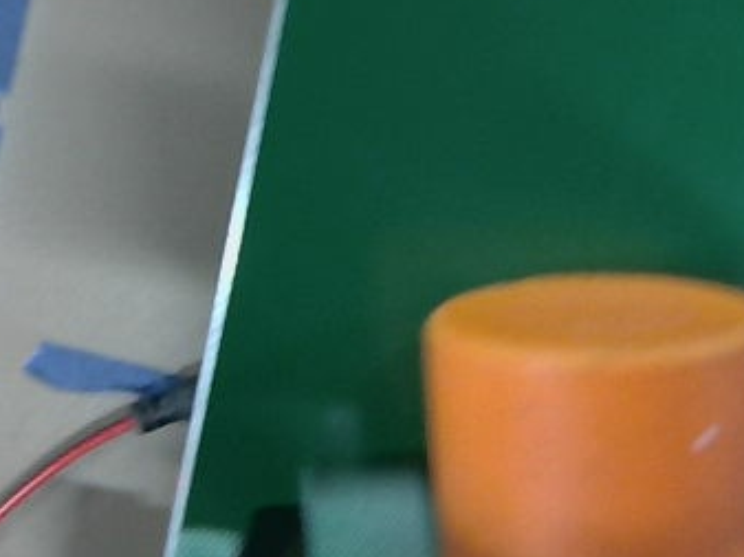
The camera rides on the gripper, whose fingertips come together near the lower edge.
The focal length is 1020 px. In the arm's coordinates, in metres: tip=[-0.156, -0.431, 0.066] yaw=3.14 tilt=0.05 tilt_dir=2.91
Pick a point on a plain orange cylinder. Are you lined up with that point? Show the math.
Plain orange cylinder: at (599, 406)
Spot straight below the gripper: (540, 545)
Gap right in the picture ≈ 0.003 m
Gap up in the picture ≈ 0.035 m
Picture right, in the arm's axes = (cos(yaw), sin(yaw)) = (cos(3.14), sin(3.14)) = (-1.000, 0.002)
Picture up, in the arm's axes = (-sin(yaw), cos(yaw)) = (-0.002, -1.000)
Move = gap right * picture right + gap up * picture up = 0.003 * (-1.000, 0.002) + 0.035 * (-0.002, -1.000) = (-0.003, -0.035) m
New position = tip + move = (-0.156, -0.431) + (-0.003, -0.035) = (-0.159, -0.466) m
Length of the move = sqrt((-0.003)^2 + (-0.035)^2) = 0.035 m
Lined up (within 0.02 m)? 0.035 >= 0.02, so no
